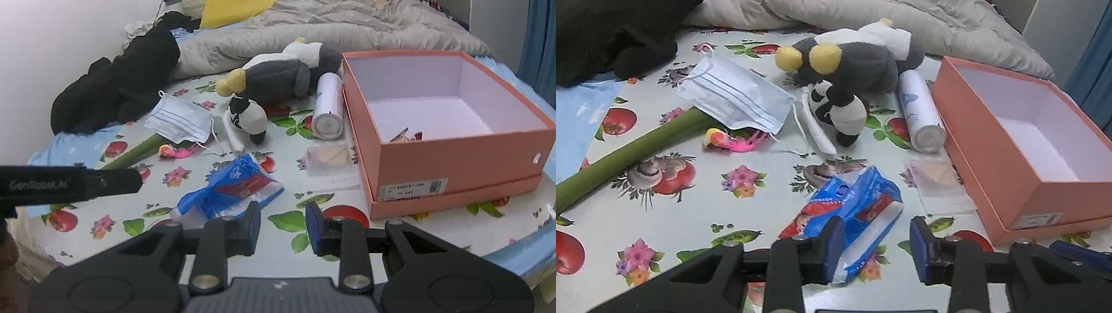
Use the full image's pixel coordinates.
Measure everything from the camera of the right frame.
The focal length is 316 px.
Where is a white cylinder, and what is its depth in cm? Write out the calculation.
Position in the image: (920, 110)
Opposite edges: (903, 117), (936, 106)
Apparent span = √((936 - 903)² + (117 - 106)²) = 35 px
Real span ≈ 6.0 cm
Distance from the camera = focal length × real span / apparent span = 316 × 6.0 / 35 = 54.2 cm
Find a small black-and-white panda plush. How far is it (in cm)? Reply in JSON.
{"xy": [842, 110], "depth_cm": 44.3}
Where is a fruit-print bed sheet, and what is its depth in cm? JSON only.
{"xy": [680, 223], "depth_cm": 30.2}
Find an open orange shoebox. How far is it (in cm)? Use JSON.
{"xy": [1067, 199], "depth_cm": 36.6}
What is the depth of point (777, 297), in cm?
6.5
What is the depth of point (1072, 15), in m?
1.848
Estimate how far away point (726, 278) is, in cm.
7.0
